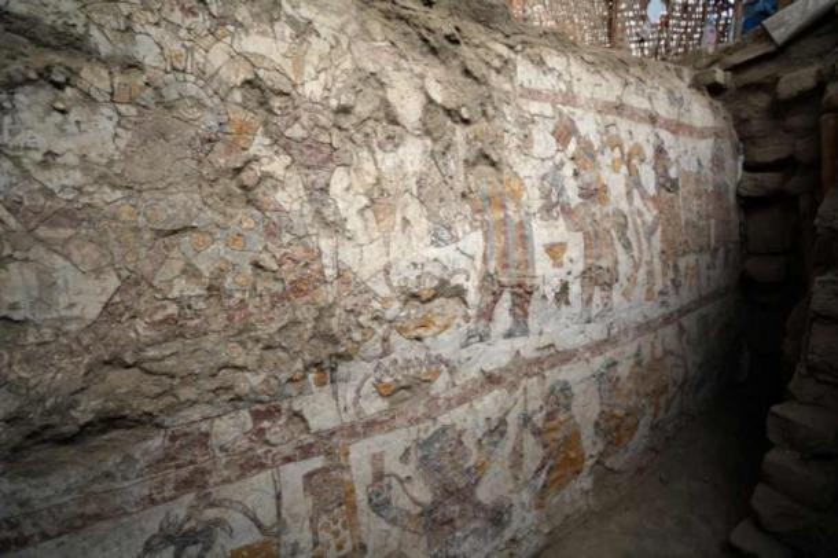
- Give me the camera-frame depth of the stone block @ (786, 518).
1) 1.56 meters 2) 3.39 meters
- 1) 1.56 meters
